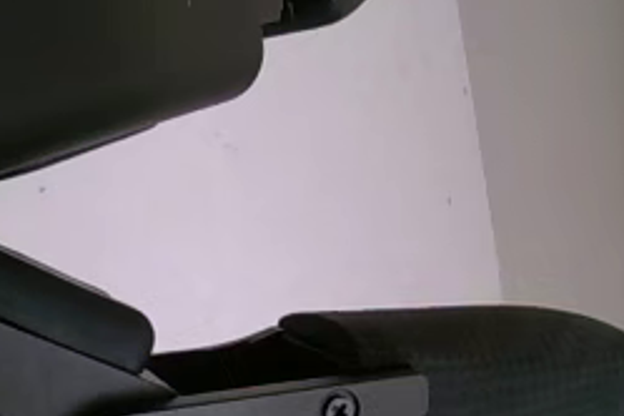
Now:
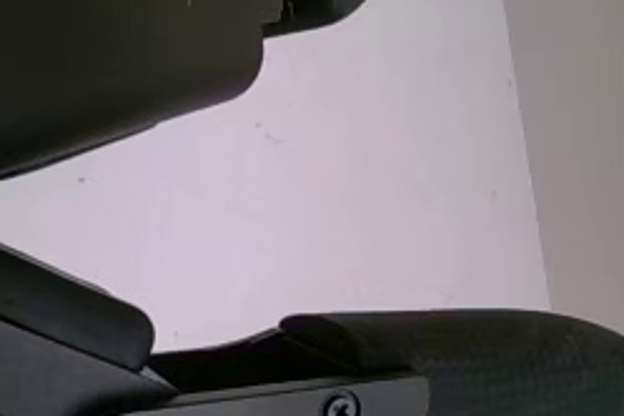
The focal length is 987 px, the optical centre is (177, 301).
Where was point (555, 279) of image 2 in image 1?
[511, 281]
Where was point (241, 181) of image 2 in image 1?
[204, 192]
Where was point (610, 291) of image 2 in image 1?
[566, 299]
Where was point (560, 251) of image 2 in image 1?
[517, 259]
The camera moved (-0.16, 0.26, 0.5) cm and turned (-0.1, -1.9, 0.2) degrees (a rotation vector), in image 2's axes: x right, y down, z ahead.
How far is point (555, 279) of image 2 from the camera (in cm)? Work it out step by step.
Same point in image 1: (511, 281)
Lens distortion: small
Corrected for the turn = (511, 281) rotated by (0.1, 1.9, -0.2) degrees = (548, 278)
Parallax in x = 548 - 555 = -7 px, too small to triangulate
Estimated depth ≈ 56.2 cm
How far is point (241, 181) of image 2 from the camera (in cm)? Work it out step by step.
Same point in image 1: (204, 192)
Lens distortion: small
Corrected for the turn = (204, 192) rotated by (0.1, 1.9, -0.2) degrees = (236, 190)
Parallax in y = 190 - 181 = 9 px, too small to triangulate
Estimated depth ≈ 34.0 cm
